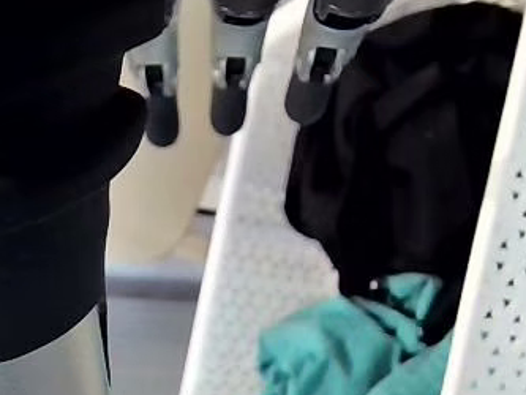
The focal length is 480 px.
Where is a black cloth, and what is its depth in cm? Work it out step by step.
Position in the image: (387, 179)
Edges: (360, 294), (424, 12)
Size in pixels = sqrt((424 - 360)**2 + (294 - 12)**2) = 289 px
Physical size ~ 17.5 cm
Depth = focal length * physical size / size in pixels = 480 * 17.5 / 289 = 29.1 cm
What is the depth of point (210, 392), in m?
0.35
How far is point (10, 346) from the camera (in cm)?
6.7
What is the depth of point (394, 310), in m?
0.29
